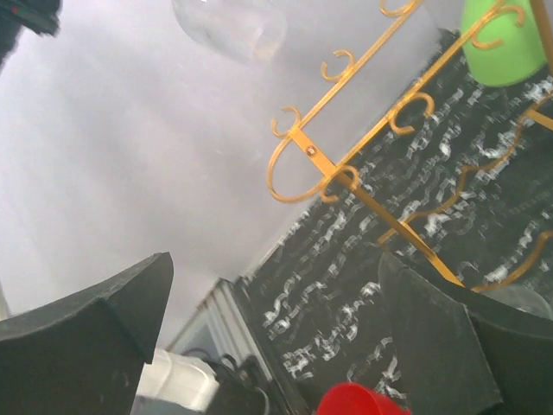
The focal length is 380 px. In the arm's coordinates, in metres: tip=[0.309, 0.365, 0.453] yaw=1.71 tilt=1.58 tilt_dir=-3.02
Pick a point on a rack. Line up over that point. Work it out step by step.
Rack: at (339, 172)
Spot straight below the gripper: below the picture
Error right in the picture: about -0.017 m
Error up in the picture: about 0.142 m
Picture right, in the arm's axes = (cos(yaw), sin(yaw)) = (cos(1.71), sin(1.71)) = (-0.139, 0.990)
Picture up, in the arm's axes = (-sin(yaw), cos(yaw)) = (-0.990, -0.139)
Move = error right * picture right + error up * picture up = -0.017 * (-0.139, 0.990) + 0.142 * (-0.990, -0.139) = (-0.138, -0.037) m
New position = tip + move = (0.309, 0.365) + (-0.138, -0.037) = (0.171, 0.328) m
Distance to move = sqrt((-0.138)^2 + (-0.037)^2) = 0.143 m
Lined up before moving (within 0.02 m)? 0.143 >= 0.02, so no
